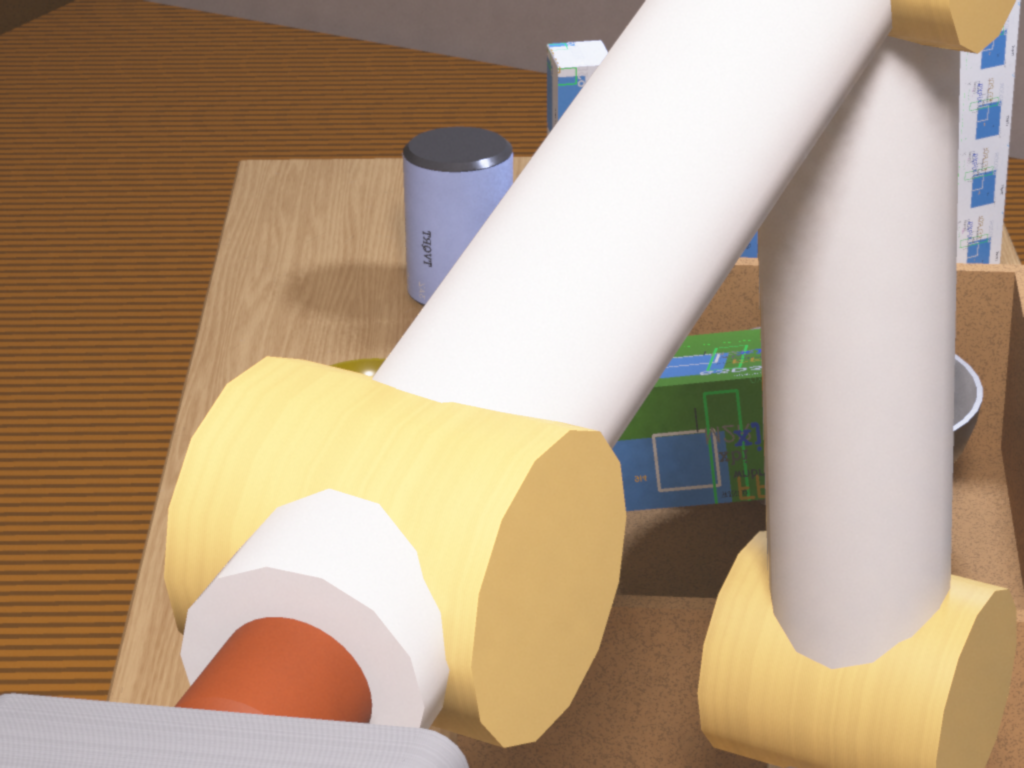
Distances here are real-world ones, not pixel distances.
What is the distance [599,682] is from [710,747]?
0.063 meters

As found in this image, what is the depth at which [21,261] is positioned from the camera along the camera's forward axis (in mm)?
4123

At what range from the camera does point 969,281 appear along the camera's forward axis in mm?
1548

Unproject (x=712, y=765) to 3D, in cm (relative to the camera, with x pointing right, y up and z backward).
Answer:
(9.6, -18.2, -125.1)

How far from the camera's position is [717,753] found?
124.7 cm

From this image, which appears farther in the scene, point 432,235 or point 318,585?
point 432,235

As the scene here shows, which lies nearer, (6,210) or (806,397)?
(806,397)

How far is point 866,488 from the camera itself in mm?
970

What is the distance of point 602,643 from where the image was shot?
1.225 m

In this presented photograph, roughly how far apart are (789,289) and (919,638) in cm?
16.4

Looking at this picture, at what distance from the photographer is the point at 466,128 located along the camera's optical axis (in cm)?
178.8

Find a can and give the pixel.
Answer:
(449, 198)

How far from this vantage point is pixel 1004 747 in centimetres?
123.1

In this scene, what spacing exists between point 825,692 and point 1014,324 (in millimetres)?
564

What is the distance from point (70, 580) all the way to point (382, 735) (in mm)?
2672

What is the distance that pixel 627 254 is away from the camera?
77.3cm

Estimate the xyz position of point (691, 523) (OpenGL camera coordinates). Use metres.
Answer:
(0.104, -0.081, -1.517)

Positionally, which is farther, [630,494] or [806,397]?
[630,494]
